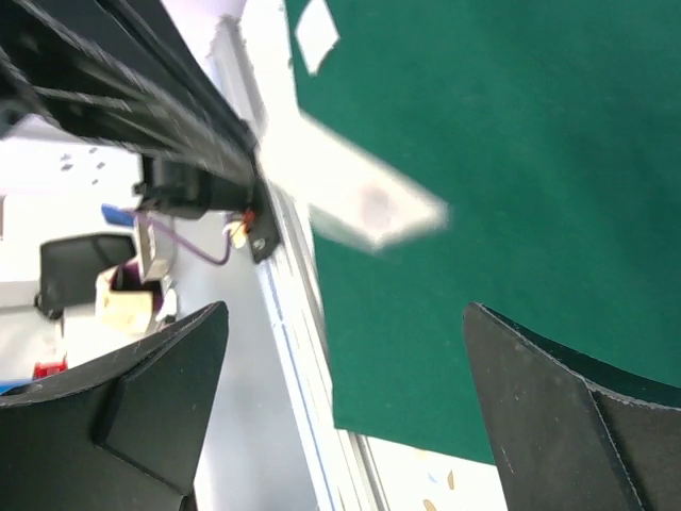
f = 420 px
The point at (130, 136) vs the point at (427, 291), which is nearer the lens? point at (130, 136)
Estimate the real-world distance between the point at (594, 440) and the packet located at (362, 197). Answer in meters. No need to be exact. 0.10
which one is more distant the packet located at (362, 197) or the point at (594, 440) packet located at (362, 197)
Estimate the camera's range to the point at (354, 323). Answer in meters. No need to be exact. 0.39
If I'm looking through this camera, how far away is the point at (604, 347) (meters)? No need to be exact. 0.22
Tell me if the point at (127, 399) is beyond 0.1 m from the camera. Nope
